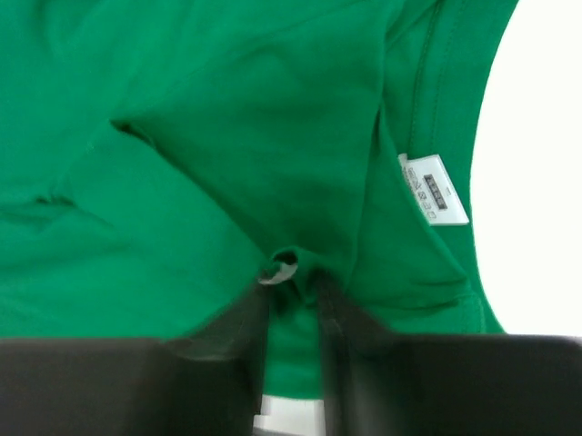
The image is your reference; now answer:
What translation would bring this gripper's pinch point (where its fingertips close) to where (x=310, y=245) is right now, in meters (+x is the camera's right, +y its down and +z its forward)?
(0.009, -0.011, 0.023)

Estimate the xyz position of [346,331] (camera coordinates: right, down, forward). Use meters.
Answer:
(0.012, 0.026, 0.082)

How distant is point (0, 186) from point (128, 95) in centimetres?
11.1

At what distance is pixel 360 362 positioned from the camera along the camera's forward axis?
55mm

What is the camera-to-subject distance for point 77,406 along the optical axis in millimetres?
30

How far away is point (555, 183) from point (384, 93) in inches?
3.08

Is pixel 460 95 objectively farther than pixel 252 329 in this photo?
Yes

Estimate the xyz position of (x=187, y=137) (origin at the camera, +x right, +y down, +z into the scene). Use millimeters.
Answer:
(-50, -38, 164)

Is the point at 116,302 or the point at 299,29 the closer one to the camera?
the point at 299,29

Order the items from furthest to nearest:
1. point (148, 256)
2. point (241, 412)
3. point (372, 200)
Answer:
point (148, 256) → point (372, 200) → point (241, 412)

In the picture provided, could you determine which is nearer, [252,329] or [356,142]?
[252,329]

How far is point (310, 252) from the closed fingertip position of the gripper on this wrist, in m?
0.025

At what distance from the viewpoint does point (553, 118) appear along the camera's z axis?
0.447ft

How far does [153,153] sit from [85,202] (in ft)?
0.174

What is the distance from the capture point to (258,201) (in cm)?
17.1

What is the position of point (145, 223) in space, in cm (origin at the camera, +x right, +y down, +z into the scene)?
(-7.6, 0.2, 18.1)

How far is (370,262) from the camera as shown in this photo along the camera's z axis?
0.166m

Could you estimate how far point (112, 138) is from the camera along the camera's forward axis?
0.550 ft

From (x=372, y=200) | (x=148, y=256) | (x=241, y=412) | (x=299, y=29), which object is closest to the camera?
(x=241, y=412)

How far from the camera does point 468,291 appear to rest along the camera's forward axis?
0.157 m

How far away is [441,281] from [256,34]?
13.0 cm

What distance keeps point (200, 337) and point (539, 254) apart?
0.146 meters

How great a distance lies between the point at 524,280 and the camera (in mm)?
157

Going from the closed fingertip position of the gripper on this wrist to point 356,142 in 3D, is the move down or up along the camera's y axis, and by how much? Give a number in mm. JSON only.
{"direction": "up", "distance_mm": 56}

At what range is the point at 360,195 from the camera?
0.508 ft

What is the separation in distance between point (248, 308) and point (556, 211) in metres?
0.132

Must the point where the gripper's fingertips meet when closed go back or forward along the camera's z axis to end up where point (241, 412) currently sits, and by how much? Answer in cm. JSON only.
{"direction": "back", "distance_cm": 7.3}
